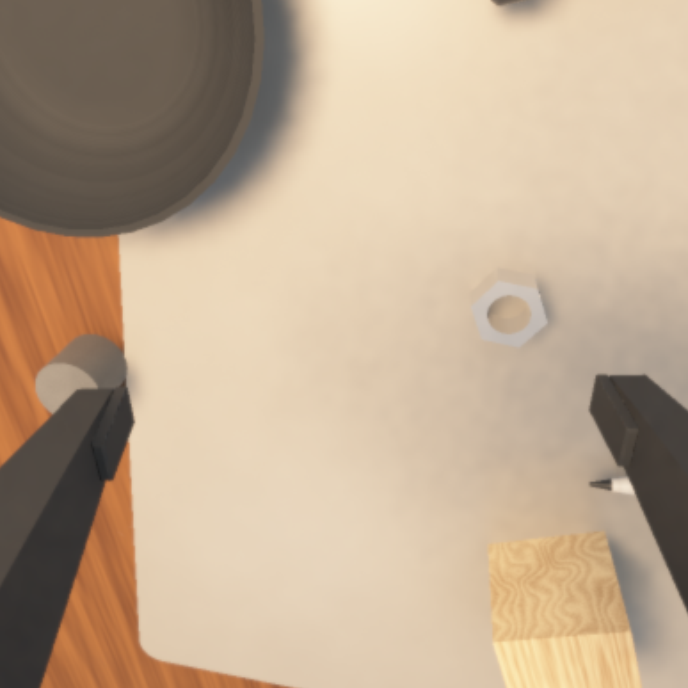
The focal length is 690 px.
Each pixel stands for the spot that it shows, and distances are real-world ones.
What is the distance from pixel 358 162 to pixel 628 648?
8.53 inches

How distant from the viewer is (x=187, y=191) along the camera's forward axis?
0.234m

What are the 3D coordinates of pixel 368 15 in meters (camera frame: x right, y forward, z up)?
(0.009, 0.229, 0.114)

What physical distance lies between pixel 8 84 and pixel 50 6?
3.5 cm

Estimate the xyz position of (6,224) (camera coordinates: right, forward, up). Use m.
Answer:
(-0.145, 0.293, 0.051)

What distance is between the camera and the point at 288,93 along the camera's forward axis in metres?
0.246

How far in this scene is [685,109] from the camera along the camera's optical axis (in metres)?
0.229

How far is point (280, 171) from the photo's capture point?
0.857 ft

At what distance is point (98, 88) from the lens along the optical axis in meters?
0.252

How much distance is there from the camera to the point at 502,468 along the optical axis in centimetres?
31.3

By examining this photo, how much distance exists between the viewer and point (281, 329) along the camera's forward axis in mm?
296

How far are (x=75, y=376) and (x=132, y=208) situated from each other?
0.085m

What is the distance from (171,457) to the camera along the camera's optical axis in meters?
0.340

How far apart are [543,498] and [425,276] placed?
0.397 ft

